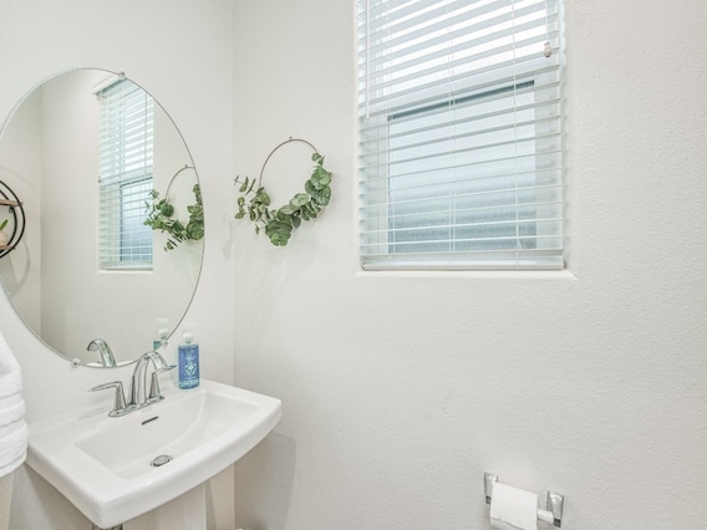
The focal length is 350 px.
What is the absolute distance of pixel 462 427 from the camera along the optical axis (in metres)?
1.01

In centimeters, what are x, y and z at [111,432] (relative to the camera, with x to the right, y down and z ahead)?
(-69, 48, 97)

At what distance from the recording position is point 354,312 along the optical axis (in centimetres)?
117

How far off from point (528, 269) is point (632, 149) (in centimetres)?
34

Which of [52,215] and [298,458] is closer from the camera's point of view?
[52,215]

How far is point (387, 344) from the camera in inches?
43.8

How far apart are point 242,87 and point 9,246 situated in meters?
1.01

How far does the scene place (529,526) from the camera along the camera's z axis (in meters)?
0.83

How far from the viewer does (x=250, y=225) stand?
143cm

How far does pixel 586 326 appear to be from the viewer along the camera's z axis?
2.83 ft

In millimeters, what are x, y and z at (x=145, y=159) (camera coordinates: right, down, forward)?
(-730, -368, 1195)

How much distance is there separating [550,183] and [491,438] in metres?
0.70

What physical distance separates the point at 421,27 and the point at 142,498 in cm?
142

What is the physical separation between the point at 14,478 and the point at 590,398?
1468mm

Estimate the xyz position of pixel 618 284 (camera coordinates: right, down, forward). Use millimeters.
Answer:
(600, 44, 835)

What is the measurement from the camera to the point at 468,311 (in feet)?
3.26

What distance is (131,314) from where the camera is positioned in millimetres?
1156

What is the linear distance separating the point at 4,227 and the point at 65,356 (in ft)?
1.29

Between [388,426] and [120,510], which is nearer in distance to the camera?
[120,510]

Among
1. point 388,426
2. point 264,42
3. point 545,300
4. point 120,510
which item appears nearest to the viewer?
point 120,510

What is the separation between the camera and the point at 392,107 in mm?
1147

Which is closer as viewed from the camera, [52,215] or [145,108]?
[52,215]

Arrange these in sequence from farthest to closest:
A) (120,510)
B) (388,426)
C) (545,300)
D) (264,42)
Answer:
(264,42) > (388,426) > (545,300) > (120,510)
